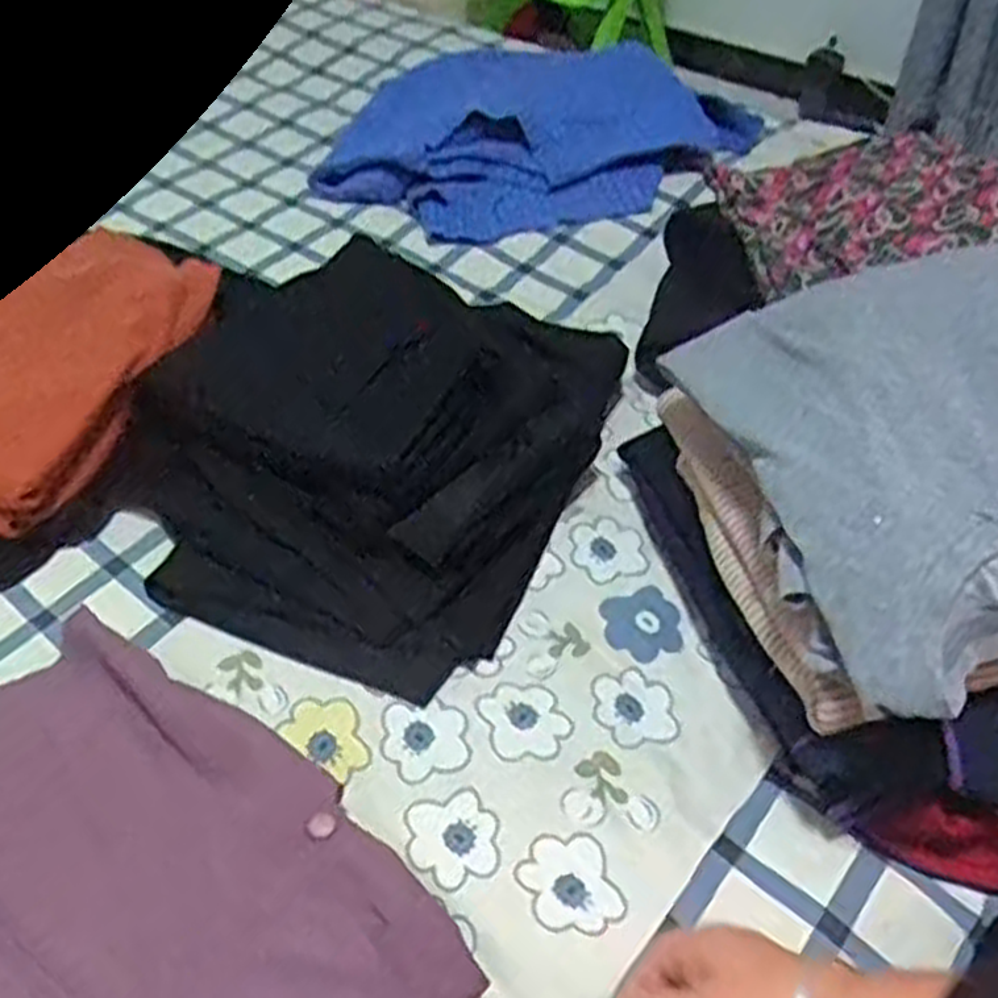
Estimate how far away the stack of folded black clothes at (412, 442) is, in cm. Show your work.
Edge pixels: (150, 371), (551, 532)
Physical span ≈ 31.5 cm
Apparent span = √((551 - 150)² + (532 - 371)²) = 432 px
Focal length ≈ 1040 px
Distance from the camera = focal length × physical span / apparent span = 1040 × 31.5 / 432 = 75.8 cm
